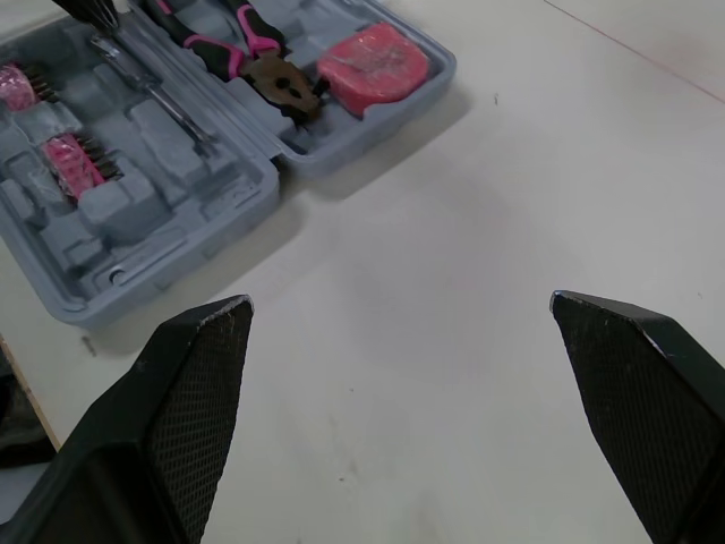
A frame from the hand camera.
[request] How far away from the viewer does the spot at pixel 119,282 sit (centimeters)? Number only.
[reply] 19.4
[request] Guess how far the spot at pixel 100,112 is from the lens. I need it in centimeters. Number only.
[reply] 25.4
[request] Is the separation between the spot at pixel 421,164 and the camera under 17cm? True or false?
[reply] false
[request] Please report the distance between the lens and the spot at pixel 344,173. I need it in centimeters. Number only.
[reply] 24.0
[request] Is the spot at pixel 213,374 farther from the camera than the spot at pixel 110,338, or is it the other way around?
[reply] spot at pixel 110,338
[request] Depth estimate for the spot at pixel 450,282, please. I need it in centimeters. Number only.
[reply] 21.2
